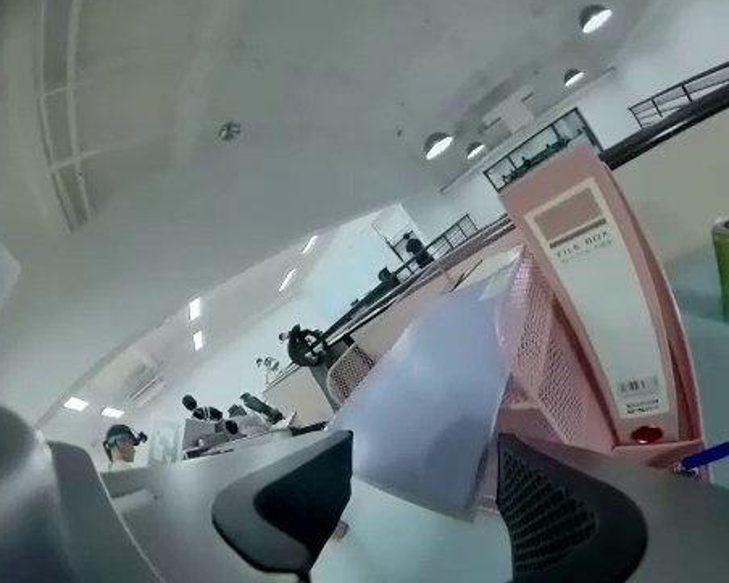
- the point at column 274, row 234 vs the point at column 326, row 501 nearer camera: The point at column 326, row 501
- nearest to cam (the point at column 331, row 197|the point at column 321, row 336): The point at column 321, row 336
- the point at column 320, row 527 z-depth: 6.3 cm
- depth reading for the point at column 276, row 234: 312.7 cm
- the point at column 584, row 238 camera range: 9.4 cm
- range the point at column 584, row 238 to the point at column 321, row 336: 100.5 cm
